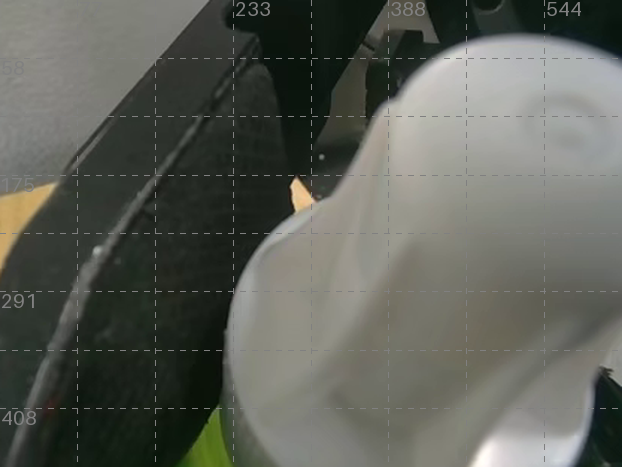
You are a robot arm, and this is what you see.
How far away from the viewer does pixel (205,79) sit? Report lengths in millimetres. 58 millimeters
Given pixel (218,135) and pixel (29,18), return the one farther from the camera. pixel (29,18)
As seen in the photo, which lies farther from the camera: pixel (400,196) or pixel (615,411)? pixel (615,411)
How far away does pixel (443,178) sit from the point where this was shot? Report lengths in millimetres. 43 millimeters
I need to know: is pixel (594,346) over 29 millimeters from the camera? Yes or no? yes
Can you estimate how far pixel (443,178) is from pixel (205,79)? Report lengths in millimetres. 27 millimeters
